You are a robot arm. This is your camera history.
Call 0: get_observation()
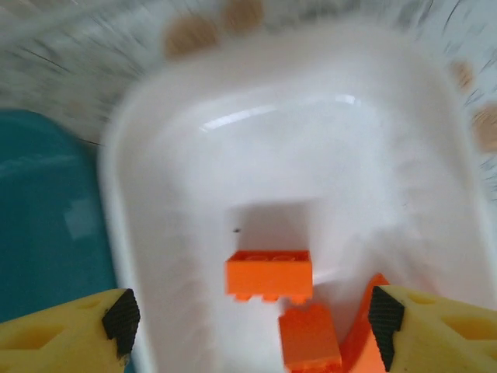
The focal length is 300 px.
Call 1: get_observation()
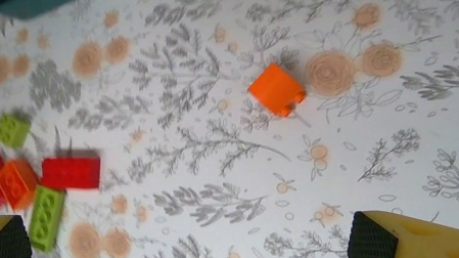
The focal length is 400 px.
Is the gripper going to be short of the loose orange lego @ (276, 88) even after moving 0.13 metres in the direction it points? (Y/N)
Y
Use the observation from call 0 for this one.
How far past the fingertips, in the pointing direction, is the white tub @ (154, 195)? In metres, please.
Approximately 0.079 metres.
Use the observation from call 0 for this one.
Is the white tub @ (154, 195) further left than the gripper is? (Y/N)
Y
